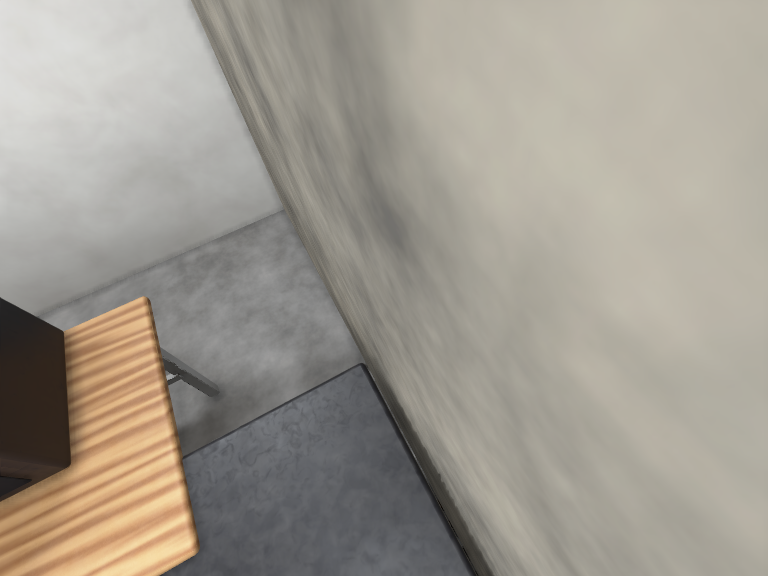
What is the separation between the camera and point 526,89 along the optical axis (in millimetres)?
127

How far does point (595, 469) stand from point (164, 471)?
1156mm

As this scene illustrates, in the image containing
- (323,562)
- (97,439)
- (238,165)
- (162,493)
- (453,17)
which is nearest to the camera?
(453,17)

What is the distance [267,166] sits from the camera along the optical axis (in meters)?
2.014

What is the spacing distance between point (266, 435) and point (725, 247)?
1148 mm

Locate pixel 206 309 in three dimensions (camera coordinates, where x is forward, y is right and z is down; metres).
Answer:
(2.204, -1.023, 0.124)

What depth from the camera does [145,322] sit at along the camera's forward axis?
1.288 meters

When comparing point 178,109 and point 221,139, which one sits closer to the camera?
point 178,109

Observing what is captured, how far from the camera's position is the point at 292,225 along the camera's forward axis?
2486 mm

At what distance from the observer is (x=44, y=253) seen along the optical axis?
2.030 meters

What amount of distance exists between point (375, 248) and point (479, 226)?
0.271 metres

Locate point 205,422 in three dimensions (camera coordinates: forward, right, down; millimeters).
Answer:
(1860, -868, 654)

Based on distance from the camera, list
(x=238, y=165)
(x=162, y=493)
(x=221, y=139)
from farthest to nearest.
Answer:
(x=238, y=165)
(x=221, y=139)
(x=162, y=493)

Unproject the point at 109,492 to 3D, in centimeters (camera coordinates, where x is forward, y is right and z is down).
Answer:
(101.6, -72.9, 54.3)

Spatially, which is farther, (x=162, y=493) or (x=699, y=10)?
(x=162, y=493)

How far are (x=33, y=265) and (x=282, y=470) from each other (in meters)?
2.002

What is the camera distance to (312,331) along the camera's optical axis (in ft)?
6.780

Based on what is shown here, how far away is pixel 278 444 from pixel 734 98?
1149mm

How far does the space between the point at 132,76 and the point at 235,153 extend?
0.565 metres

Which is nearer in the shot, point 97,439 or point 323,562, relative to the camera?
point 323,562

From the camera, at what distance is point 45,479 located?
1048 millimetres

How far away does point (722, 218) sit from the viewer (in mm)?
90

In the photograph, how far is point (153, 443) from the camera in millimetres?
1073
